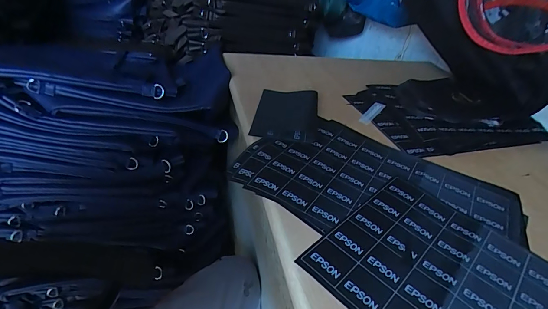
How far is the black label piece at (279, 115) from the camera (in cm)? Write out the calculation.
Edge pixels: (252, 120), (317, 119)
Actual size ≈ 11.1 cm
Size in the image = √((317 − 252)² + (120 − 119)²) = 65 px
Focal length ≈ 320 px
Depth = focal length × actual size / size in the image = 320 × 11.1 / 65 = 54.6 cm
